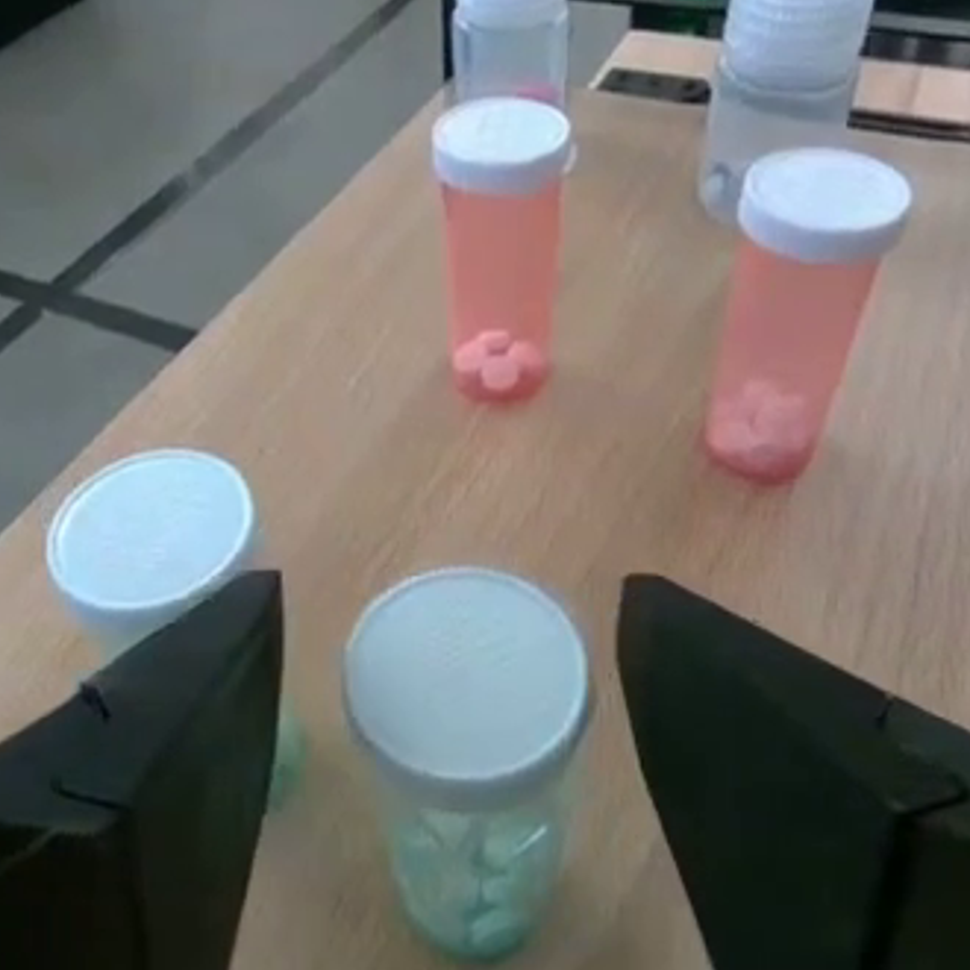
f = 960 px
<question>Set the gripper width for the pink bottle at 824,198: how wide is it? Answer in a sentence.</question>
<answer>I'd say 23 mm.</answer>
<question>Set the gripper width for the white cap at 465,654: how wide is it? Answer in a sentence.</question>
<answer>I'd say 25 mm.</answer>
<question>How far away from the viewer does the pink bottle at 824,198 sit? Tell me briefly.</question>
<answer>Roughly 158 mm.</answer>
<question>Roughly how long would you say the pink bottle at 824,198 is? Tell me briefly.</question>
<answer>around 63 mm</answer>
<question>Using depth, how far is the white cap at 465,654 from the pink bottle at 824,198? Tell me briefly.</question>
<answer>Around 107 mm, point to point.</answer>
